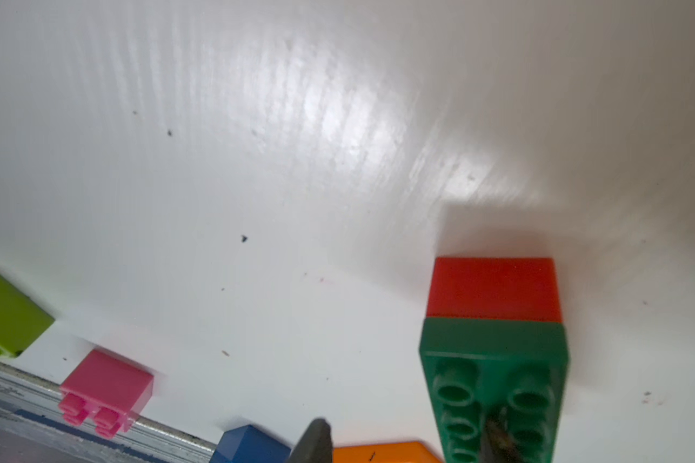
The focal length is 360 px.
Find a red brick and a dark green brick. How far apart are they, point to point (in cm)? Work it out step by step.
Red brick: at (495, 287), depth ≈ 9.2 cm
Dark green brick: at (495, 368), depth ≈ 8.0 cm
Difference across the image ≈ 1.6 cm
Depth difference = 9.2 - 8.0 = 1.2 cm
Straight-line distance = sqrt(difference across the image^2 + depth difference^2) = sqrt(1.6^2 + 1.2^2) = 2.0 cm
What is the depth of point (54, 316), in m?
0.17
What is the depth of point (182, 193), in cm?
10.4
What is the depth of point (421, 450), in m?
0.18
